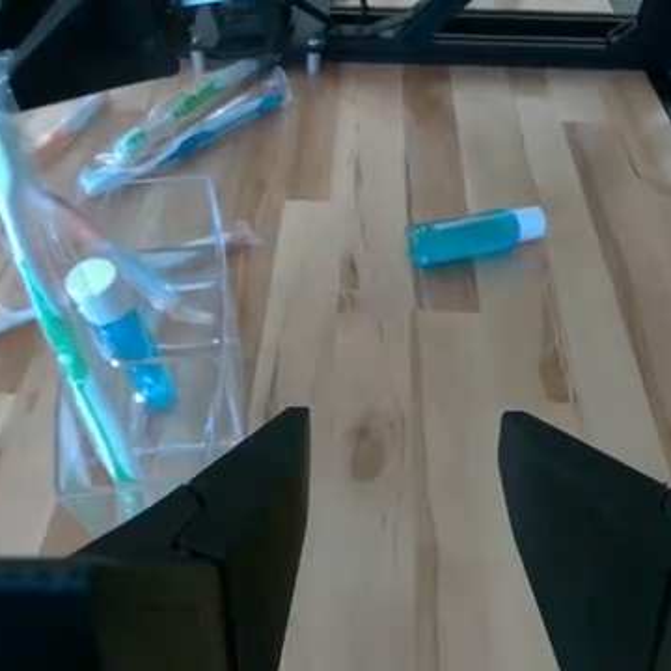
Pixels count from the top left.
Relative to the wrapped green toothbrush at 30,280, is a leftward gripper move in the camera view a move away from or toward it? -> toward
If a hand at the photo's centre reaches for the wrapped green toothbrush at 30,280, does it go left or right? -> left
